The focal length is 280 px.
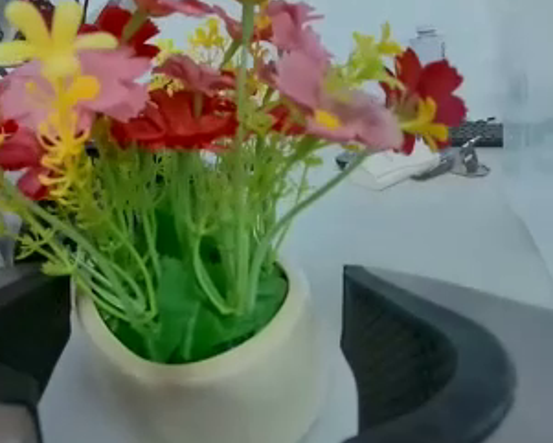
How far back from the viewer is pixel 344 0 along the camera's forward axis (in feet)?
2.085

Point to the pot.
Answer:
(204, 408)

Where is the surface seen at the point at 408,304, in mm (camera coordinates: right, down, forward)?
(33, 21, 72)

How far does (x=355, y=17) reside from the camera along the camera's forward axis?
650 millimetres

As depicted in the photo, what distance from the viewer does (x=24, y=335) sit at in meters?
0.055

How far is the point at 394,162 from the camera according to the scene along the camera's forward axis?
1.205 feet

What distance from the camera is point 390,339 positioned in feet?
0.251

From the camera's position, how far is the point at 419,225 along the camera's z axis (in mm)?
280

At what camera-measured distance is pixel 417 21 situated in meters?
0.585

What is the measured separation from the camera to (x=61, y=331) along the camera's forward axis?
0.071 m

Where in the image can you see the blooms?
(173, 105)
